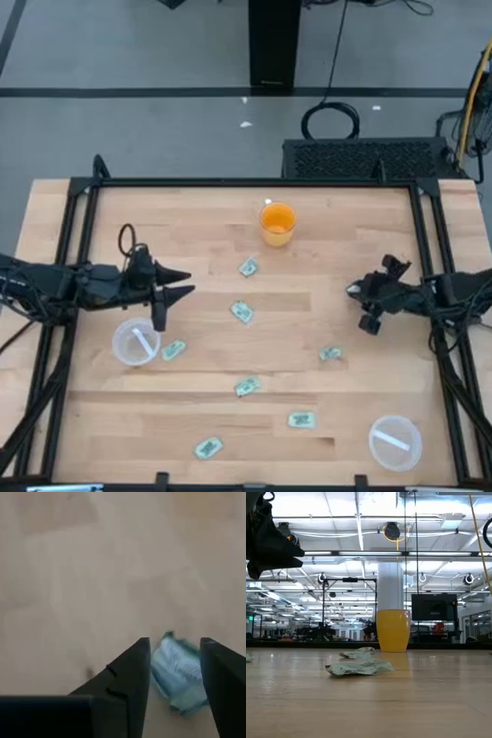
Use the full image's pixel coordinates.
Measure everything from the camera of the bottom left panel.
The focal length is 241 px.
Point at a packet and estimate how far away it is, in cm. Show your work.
Pixel: (176, 671)
Opposite edges: (170, 632), (184, 714)
Apparent size = sqrt((184 - 170)^2 + (714 - 632)^2) = 83 px
True size ≈ 4.0 cm
Distance from the camera = focal length * true size / apparent size = 241 * 4.0 / 83 = 11.6 cm
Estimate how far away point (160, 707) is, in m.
0.110
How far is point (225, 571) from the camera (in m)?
0.152
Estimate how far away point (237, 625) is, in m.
0.136
